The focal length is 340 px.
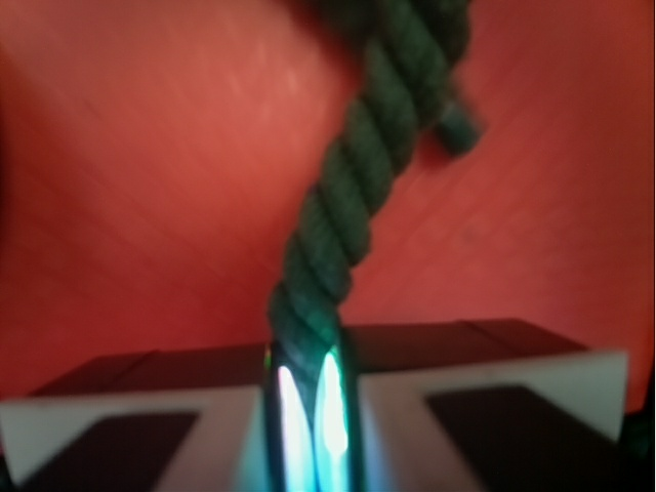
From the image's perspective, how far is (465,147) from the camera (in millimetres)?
74

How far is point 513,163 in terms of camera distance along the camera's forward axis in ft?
0.264

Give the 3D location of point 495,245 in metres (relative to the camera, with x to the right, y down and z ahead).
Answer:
(0.047, -0.001, 0.084)

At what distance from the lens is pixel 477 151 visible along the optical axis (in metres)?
0.079

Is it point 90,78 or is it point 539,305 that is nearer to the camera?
point 90,78

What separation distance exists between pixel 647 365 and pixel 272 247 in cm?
12.7

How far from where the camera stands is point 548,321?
9.0cm

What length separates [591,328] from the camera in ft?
0.303

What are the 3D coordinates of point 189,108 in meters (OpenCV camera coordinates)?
(-0.026, -0.030, 0.071)

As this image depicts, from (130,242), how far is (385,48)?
6.7 centimetres

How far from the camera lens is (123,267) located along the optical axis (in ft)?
0.248

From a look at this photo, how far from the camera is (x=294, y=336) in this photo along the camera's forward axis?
0.069 metres

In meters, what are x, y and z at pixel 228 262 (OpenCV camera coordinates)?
(-0.019, 0.003, 0.078)

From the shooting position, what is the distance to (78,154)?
0.230 feet

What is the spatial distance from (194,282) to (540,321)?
0.092 meters

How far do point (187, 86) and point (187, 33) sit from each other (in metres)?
0.011

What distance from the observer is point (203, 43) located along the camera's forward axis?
6.8 cm

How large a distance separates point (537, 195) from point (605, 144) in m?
0.025

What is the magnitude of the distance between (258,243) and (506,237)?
6.2 cm
